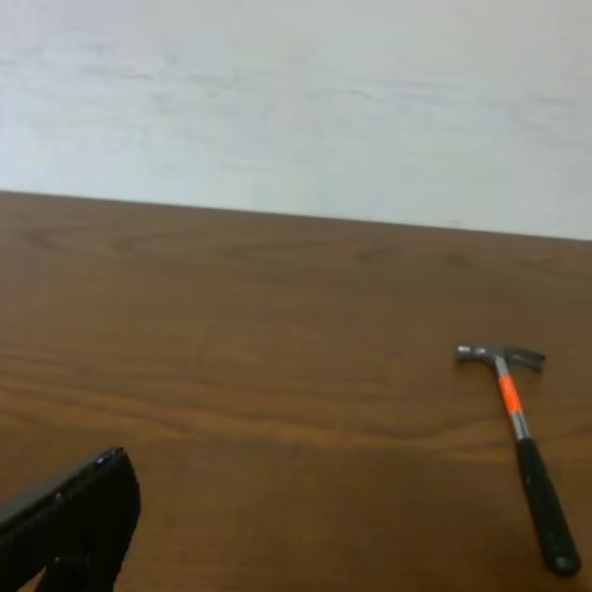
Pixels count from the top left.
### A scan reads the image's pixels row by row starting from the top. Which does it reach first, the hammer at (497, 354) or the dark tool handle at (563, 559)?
The hammer.

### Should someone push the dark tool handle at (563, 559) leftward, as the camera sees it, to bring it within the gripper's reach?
Yes.

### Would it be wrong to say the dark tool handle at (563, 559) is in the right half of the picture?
No.

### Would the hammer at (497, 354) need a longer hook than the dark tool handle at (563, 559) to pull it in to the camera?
Yes.

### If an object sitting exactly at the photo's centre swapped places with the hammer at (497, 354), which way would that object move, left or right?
Right.

